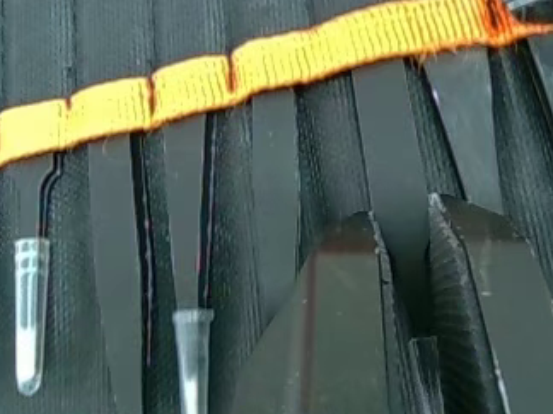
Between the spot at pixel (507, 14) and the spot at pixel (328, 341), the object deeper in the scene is the spot at pixel (507, 14).
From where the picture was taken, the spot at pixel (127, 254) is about 113mm away.
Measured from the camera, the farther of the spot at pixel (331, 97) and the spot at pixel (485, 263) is the spot at pixel (331, 97).
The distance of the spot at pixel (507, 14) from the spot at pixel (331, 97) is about 31mm.
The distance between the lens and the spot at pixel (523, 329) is 65mm.
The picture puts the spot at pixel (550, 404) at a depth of 59mm.
